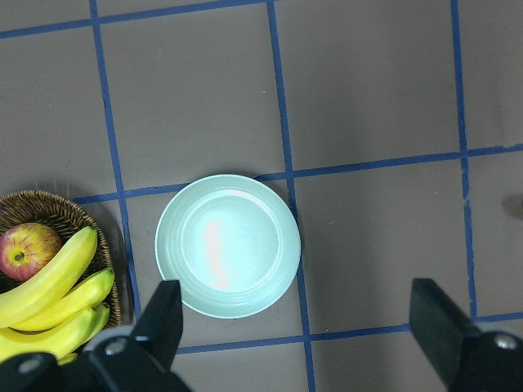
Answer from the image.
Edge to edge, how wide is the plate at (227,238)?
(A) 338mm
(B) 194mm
B
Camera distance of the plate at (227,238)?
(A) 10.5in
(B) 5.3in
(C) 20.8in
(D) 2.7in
C
